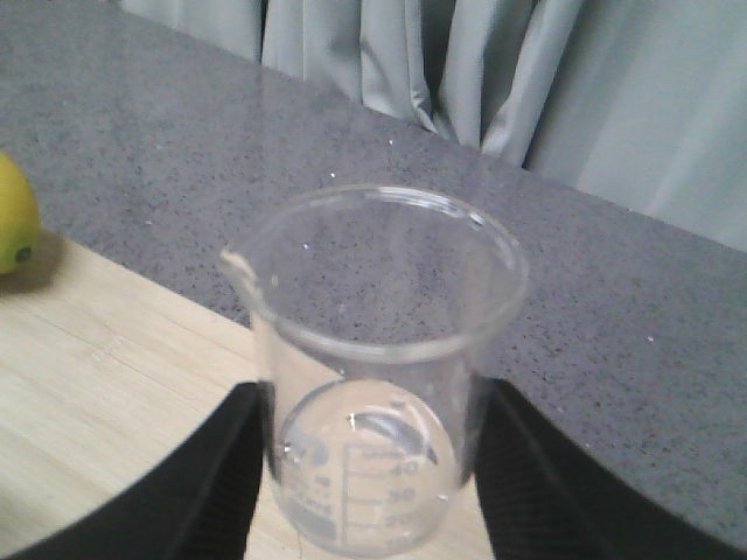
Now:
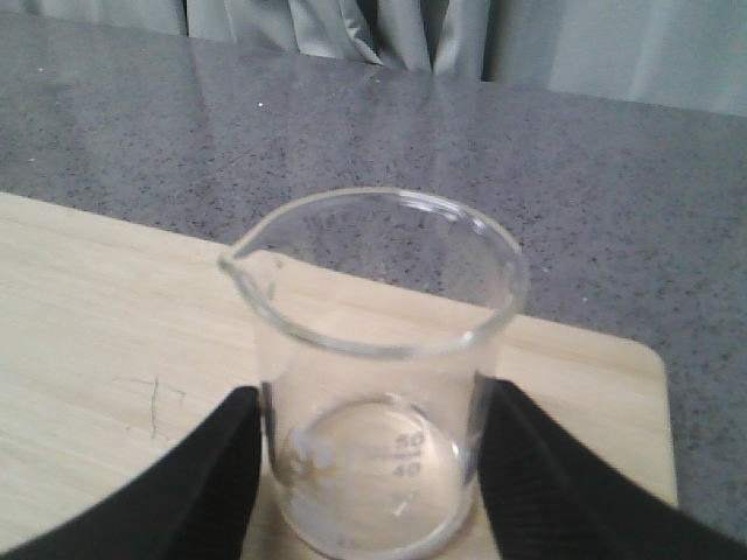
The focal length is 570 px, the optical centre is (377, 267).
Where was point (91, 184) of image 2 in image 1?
[200, 259]
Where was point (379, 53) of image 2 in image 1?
[435, 118]
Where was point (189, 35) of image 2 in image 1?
[262, 62]
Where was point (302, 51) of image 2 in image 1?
[366, 104]
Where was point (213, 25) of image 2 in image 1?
[286, 59]
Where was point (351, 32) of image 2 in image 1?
[415, 101]
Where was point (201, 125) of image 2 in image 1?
[283, 194]
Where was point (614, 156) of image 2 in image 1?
[626, 286]
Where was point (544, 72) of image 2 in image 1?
[578, 169]
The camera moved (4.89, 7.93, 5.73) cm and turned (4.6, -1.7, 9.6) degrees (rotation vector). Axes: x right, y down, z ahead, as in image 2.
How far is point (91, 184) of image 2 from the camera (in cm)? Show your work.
Match in image 1: (200, 259)
Lens distortion: small
With the camera's turn undone = (200, 259) rotated by (-4.6, 1.7, -9.6) degrees = (223, 333)
Disparity in y = 333 - 184 = 149 px
Pixels from centre = 333 - 267 = 66 px
Depth = (focal length * move down - pixels from centre * move ahead) / disparity = (570 * 7.93 - 66 * 5.73) / 149 = (4520.1 - 378.18) / 149 = 4141.92 / 149 = 27.8 cm
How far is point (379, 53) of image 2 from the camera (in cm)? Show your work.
Match in image 1: (435, 118)
Lens distortion: small
With the camera's turn undone = (435, 118) rotated by (-4.6, 1.7, -9.6) degrees = (429, 157)
Disparity in y = 157 - 53 = 104 px
Pixels from centre = 157 - 267 = -110 px
Depth = (focal length * move down - pixels from centre * move ahead) / disparity = (570 * 7.93 - (-110) * 5.73) / 104 = (4520.1 - (-630.3)) / 104 = 5150.4 / 104 = 49.5 cm
